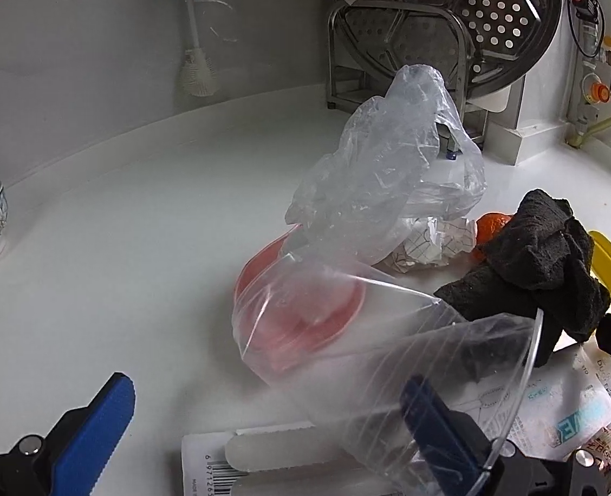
The scene depth at pixel (144,55) is 30 centimetres.
Along the camera's viewing axis, the hanging brush near (193,29) is 31 centimetres out.
The image puts the white counter near (106,267) at a depth of 21 centimetres.
Measured point to point, pixel (296,369) and the hanging brush near (193,29) are 37 centimetres apart.
In terms of distance to the camera, between the crumpled bag near (382,175) and the pink lid near (296,311) the larger belongs to the pink lid.
In this photo, of pixel (296,369) and pixel (415,225), the one closer to the camera is pixel (296,369).
